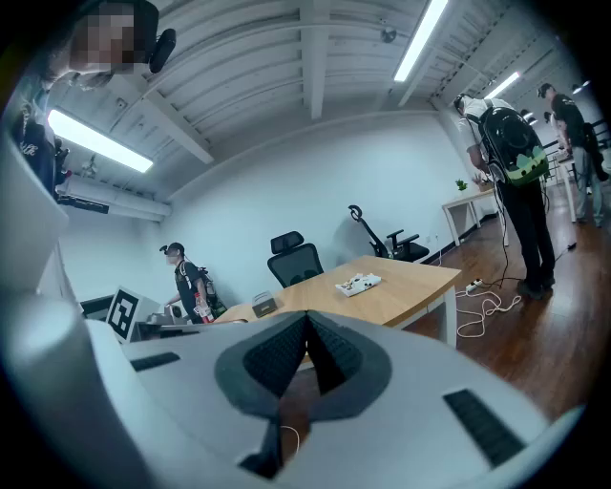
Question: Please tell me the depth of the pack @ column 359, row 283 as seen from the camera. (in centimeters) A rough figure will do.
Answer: I'd say 53 cm.

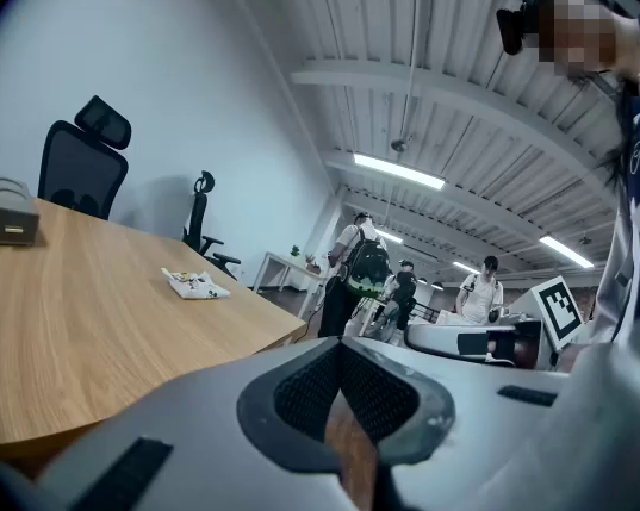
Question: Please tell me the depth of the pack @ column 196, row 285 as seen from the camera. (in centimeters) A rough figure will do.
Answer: I'd say 43 cm.

